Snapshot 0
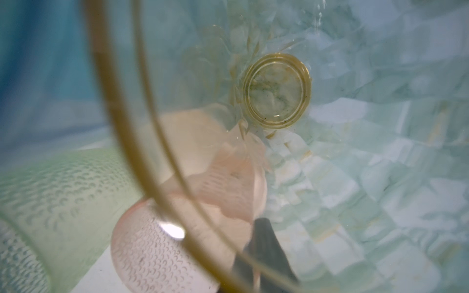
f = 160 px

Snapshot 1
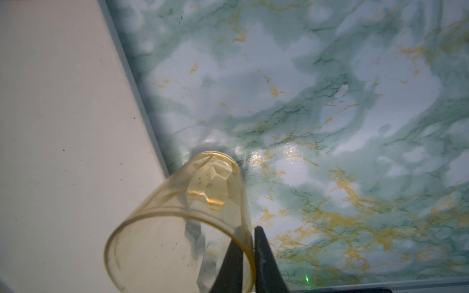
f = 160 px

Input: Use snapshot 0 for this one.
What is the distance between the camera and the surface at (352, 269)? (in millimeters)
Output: 197 mm
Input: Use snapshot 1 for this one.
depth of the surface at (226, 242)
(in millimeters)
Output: 122 mm
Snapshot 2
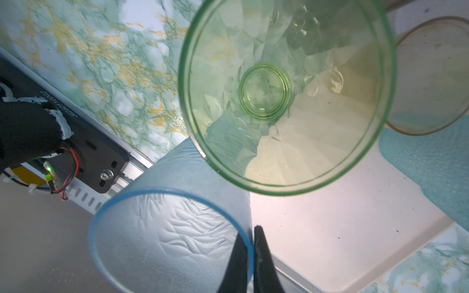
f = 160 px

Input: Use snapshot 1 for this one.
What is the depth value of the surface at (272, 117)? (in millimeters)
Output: 132 mm
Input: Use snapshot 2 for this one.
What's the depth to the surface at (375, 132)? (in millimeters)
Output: 67 mm
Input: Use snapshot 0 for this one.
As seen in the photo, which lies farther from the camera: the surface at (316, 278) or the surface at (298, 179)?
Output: the surface at (316, 278)
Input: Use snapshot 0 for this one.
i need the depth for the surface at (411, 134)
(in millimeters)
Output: 162 mm
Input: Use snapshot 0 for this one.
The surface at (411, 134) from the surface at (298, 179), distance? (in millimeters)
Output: 117 mm
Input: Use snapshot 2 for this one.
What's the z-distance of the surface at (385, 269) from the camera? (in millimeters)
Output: 259 mm
